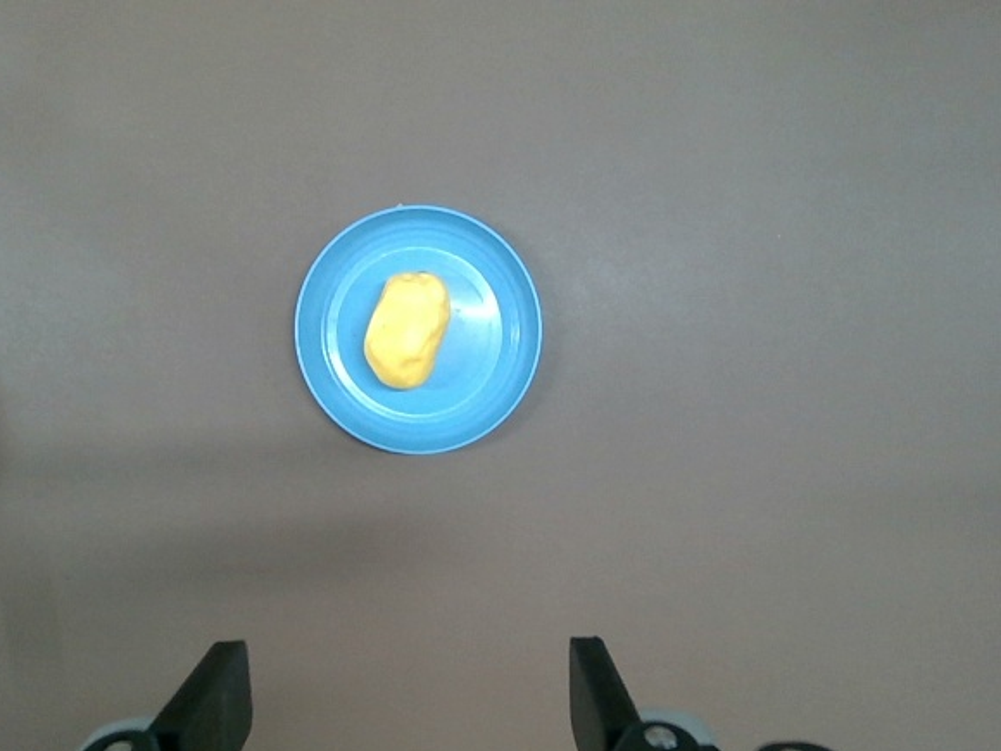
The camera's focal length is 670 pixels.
To fit around the potato, the fingers should spread 5.6 cm.
The longest side of the potato is approximately 8.9 cm.
From the image, the width of the plate is estimated at 19.8 cm.
The image puts the plate at a depth of 54.4 cm.
The scene depth at the potato is 50.0 cm.
